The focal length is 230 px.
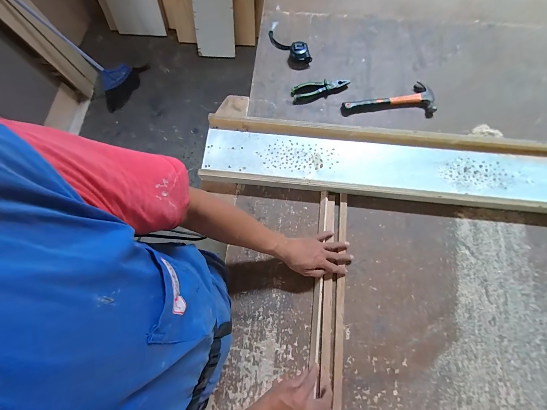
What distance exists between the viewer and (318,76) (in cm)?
71.9

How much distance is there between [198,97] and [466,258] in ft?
5.769

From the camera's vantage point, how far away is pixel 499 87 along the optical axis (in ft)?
2.339

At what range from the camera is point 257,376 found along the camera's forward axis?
54.3 cm

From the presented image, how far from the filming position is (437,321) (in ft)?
1.850

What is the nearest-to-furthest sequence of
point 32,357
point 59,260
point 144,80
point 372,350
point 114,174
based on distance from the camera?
1. point 32,357
2. point 59,260
3. point 114,174
4. point 372,350
5. point 144,80

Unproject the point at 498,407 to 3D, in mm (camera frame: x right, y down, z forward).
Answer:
(499, 449, 519)

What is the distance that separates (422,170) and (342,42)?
0.481 meters

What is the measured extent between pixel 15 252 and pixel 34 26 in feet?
5.884

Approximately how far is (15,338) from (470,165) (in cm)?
86.5

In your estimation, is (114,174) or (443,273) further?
(443,273)

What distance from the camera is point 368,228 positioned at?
621 mm

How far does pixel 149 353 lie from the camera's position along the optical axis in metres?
0.214

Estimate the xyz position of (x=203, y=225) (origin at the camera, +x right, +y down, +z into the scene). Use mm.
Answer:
(-128, 38, 427)

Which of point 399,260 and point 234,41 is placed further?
point 234,41

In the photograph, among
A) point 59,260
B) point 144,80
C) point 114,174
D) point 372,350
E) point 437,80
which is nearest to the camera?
point 59,260

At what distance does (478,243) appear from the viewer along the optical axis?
605 millimetres

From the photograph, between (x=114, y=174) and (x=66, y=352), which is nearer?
(x=66, y=352)

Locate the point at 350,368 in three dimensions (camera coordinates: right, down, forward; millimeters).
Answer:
(180, 384, 547)

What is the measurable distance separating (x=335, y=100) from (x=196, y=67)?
1.422 m

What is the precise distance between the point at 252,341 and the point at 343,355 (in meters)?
0.220

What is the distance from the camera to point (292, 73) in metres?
0.731

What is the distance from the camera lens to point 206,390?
378mm
